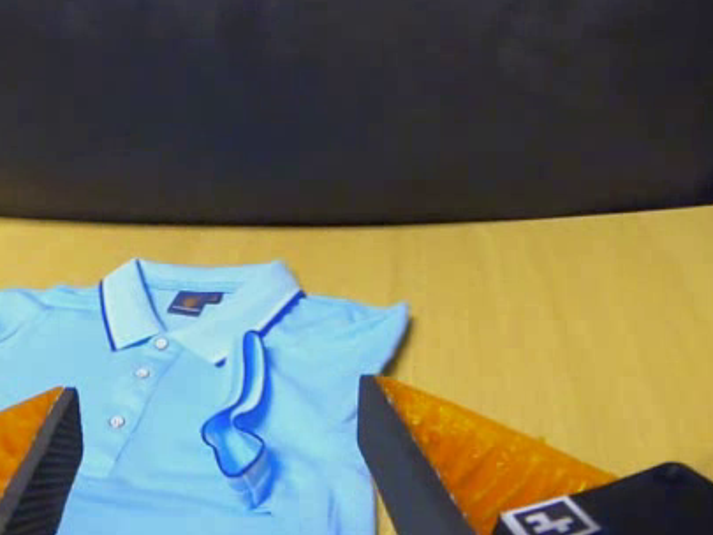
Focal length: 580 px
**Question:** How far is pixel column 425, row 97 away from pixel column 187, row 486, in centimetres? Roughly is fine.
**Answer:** around 38 cm

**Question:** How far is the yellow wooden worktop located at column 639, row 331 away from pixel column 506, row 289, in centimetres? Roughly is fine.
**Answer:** around 12 cm

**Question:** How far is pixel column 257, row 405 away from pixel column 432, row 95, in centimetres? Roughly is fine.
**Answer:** around 31 cm

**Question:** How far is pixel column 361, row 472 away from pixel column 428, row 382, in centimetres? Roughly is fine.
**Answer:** around 9 cm

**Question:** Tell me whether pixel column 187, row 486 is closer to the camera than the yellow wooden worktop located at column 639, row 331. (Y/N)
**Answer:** Y

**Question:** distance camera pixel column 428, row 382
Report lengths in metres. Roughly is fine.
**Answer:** around 0.38 m

